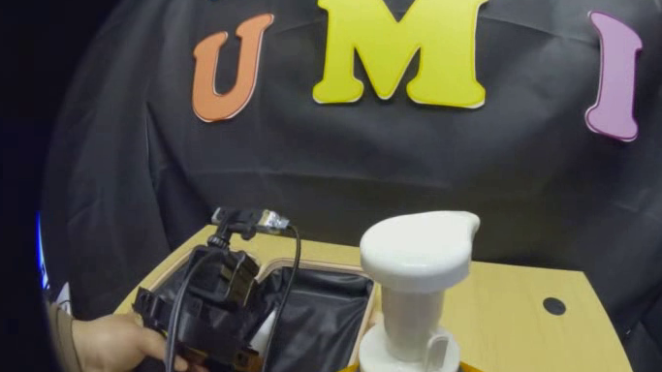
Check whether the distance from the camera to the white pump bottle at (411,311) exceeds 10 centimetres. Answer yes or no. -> no
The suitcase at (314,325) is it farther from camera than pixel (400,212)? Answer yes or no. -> no
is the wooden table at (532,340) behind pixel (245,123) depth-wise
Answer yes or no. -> no
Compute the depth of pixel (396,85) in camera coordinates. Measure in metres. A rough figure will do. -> 0.63 metres
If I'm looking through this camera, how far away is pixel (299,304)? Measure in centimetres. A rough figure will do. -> 52 centimetres
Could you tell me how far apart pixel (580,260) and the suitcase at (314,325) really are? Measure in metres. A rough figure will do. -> 0.65 metres
